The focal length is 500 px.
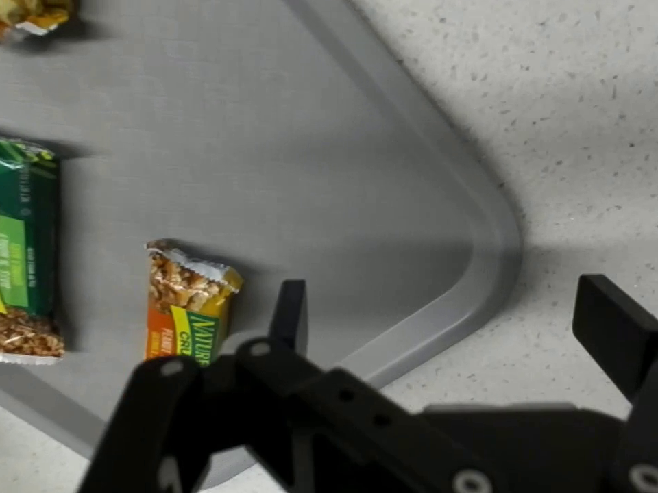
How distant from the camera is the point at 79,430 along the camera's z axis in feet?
1.070

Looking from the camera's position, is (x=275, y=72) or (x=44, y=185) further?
(x=44, y=185)

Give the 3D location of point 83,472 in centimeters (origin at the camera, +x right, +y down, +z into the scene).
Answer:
(-17.4, 16.1, 36.5)

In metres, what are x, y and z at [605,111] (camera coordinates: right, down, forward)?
(0.122, -0.060, 0.215)

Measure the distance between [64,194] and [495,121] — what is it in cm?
21.0

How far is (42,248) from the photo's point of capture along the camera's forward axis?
0.821 feet

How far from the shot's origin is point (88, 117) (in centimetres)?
23.2

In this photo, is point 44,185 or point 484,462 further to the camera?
point 44,185

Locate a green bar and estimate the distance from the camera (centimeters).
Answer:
(3, 233), 24.0 centimeters

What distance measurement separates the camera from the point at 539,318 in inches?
10.70

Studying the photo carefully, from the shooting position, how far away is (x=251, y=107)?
0.736ft

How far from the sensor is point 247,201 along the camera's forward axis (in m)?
0.247

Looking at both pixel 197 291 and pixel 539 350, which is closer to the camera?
pixel 197 291

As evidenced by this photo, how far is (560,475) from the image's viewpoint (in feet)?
0.253

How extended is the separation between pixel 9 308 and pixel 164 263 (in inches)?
3.41

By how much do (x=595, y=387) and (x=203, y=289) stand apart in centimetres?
23.3

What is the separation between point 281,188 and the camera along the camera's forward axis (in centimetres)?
24.3
